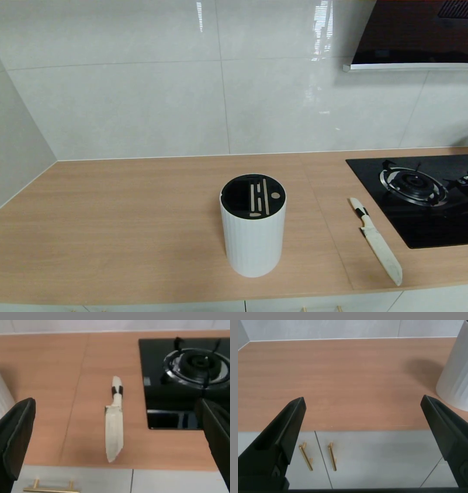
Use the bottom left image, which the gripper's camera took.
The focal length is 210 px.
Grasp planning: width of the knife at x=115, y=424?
4.0 centimetres
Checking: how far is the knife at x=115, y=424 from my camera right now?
45.0 centimetres
